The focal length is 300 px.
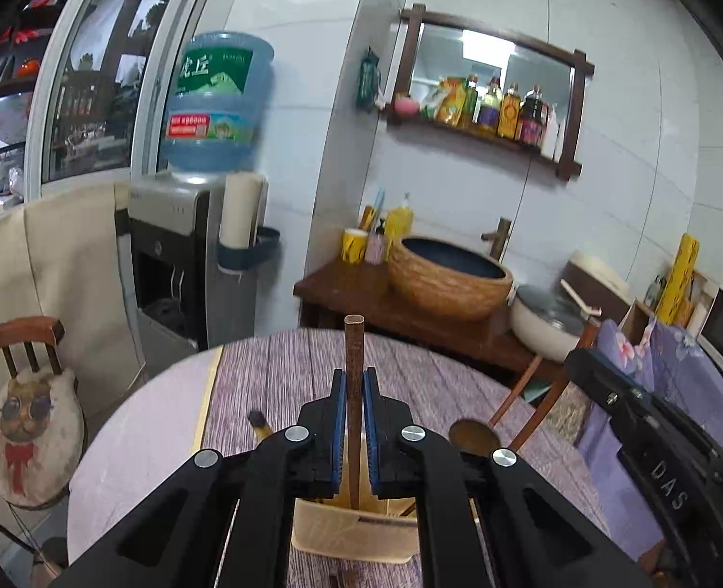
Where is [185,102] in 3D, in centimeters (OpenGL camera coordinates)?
(-41.3, 45.9, -49.5)

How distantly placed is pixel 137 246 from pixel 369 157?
857mm

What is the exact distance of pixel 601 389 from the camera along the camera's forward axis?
0.10 m

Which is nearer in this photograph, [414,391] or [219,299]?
[414,391]

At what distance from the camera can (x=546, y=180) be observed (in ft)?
2.84

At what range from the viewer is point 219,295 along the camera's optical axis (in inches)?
28.58

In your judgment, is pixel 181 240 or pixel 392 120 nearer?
pixel 181 240

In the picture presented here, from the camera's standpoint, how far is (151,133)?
24.70 inches

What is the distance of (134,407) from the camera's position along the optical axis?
30.3cm

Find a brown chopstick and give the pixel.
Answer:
[354, 355]

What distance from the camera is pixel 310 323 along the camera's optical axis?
35.52 inches

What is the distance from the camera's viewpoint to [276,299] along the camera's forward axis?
2.991 ft

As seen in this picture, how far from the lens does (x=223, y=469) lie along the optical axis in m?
0.06

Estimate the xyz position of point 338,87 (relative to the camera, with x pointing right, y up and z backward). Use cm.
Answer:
(-5.7, 54.0, -62.9)

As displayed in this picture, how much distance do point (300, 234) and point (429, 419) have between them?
0.59 metres

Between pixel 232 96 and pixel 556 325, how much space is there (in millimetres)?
956

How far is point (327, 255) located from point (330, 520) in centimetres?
85.1
